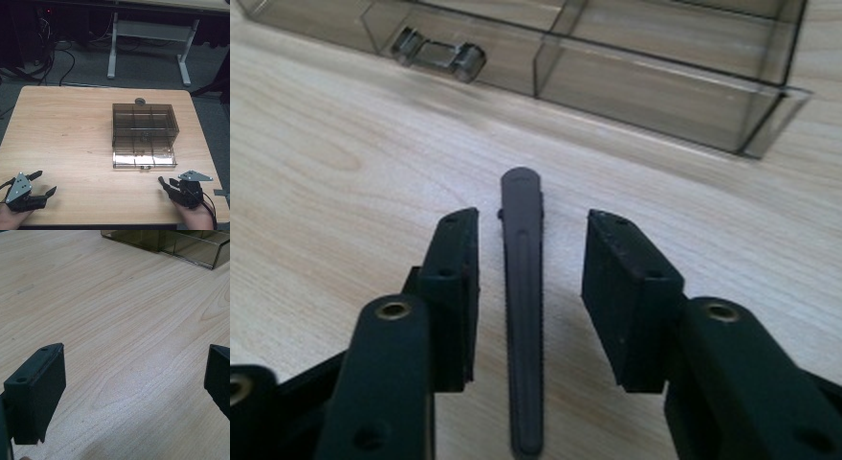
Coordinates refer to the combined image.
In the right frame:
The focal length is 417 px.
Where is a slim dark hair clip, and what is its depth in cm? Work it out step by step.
Location: (521, 307)
Opposite edges: (504, 313), (541, 313)
Apparent size = 541 - 504 = 37 px
Physical size ≈ 1.0 cm
Depth = focal length × physical size / apparent size = 417 × 1.0 / 37 = 11.3 cm
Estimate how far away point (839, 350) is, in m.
0.11
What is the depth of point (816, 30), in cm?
15.9
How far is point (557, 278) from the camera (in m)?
0.12
